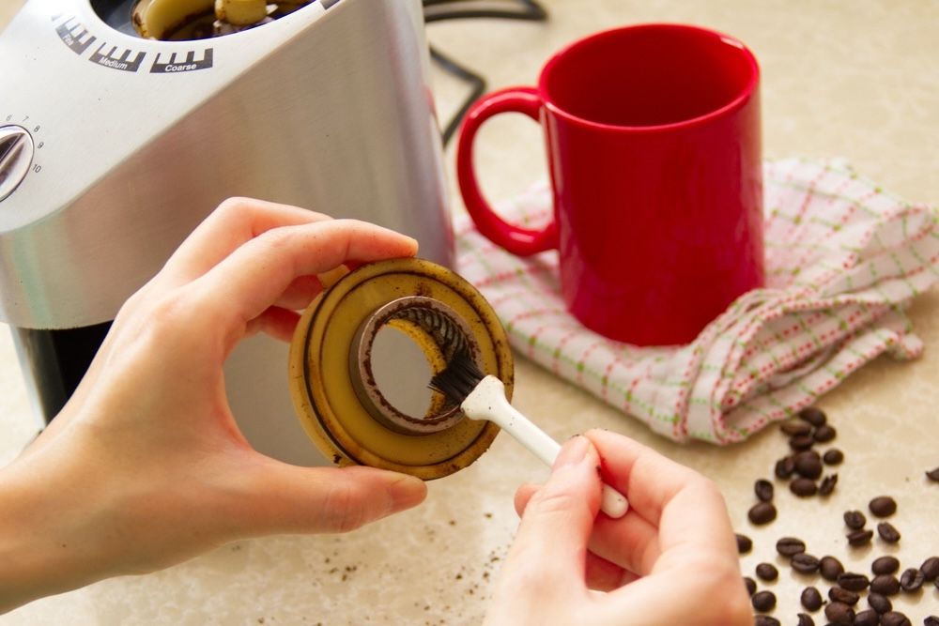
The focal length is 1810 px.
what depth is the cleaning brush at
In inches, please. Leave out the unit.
20.3
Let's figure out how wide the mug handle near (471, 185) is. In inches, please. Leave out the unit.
1.5
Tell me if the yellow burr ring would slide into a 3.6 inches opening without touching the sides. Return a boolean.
true
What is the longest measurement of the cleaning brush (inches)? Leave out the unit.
2.6
